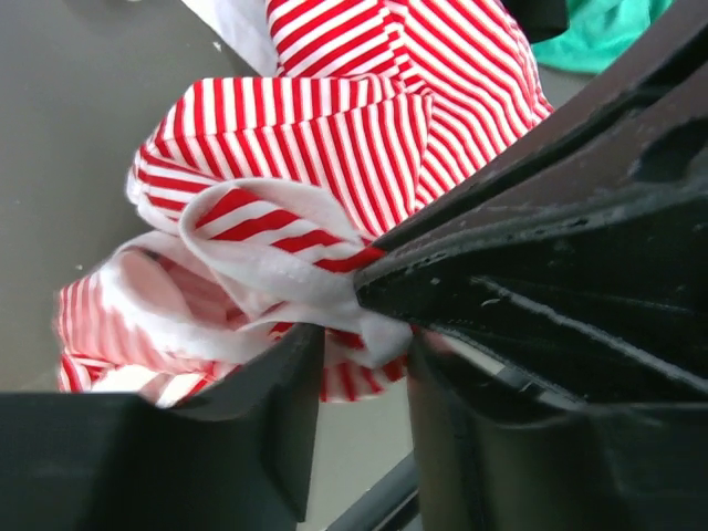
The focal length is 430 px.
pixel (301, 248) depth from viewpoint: 4.6 inches.
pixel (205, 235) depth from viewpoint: 4.8 inches.
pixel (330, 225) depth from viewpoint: 4.8 inches.
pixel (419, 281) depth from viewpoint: 3.8 inches.
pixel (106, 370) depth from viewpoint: 6.6 inches.
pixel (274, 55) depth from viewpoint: 10.7 inches.
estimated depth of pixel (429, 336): 4.4 inches.
